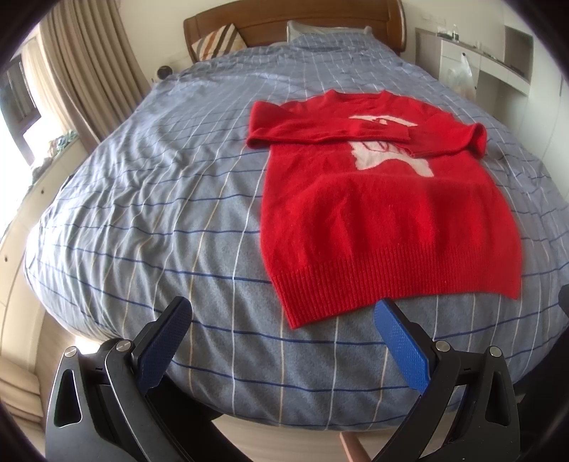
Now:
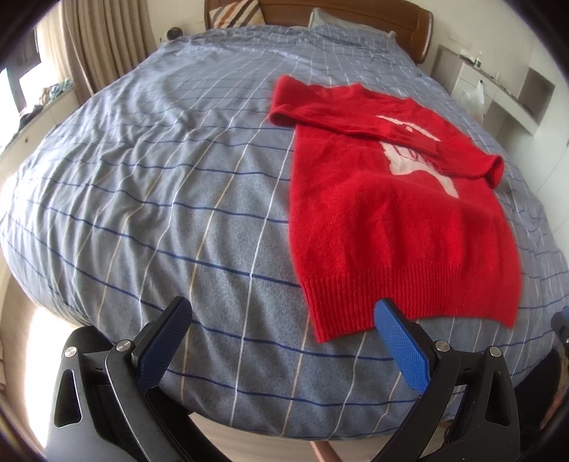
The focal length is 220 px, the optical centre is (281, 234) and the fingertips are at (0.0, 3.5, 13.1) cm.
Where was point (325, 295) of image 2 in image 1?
[292, 287]
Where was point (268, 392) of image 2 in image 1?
[260, 379]
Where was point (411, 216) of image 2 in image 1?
[372, 205]
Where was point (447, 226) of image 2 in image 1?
[415, 207]
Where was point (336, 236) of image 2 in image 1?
[296, 236]
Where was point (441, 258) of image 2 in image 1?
[410, 239]
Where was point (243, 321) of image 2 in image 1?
[231, 317]
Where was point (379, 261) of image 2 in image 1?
[340, 252]
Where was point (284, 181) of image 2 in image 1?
[258, 197]
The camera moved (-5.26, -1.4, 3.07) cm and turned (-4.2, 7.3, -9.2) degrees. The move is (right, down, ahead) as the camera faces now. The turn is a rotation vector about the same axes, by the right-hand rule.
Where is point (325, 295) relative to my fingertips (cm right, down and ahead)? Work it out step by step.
Match in image 1: (292, 287)
Lens distortion: small
Without the rotation = (292, 287) rotated by (4.2, -7.3, 9.2) degrees = (257, 269)
Disparity in x = 257 − 325 = -68 px
Pixels from centre = 257 − 281 = -24 px
Depth = (focal length × move right − pixels from centre × move ahead) ÷ disparity = (220 × (-5.26) − (-24) × 3.07) ÷ (-68) = (-1157.2 − (-73.68)) ÷ (-68) = -1083.52 ÷ (-68) = 15.9 cm
Right of the camera ≈ 3.4 cm
Down from the camera ≈ 4.6 cm
From the fingertips = (right, down, depth) − fingertips = (3.4, 4.6, 15.9) − (0.0, 3.5, 13.1) = (3.4, 1.1, 2.8) cm
Between the fingers? no
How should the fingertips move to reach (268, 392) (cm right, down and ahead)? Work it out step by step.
Match in image 1: (260, 379)
Lens distortion: too large to triangulate
Depth ≈ 14.6 cm
Right of the camera ≈ -1.1 cm
Down from the camera ≈ 12.9 cm
From the fingertips = (right, down, depth) − fingertips = (-1.1, 12.9, 14.6) − (0.0, 3.5, 13.1) = (-1.1, 9.4, 1.5) cm
Between the fingers? no
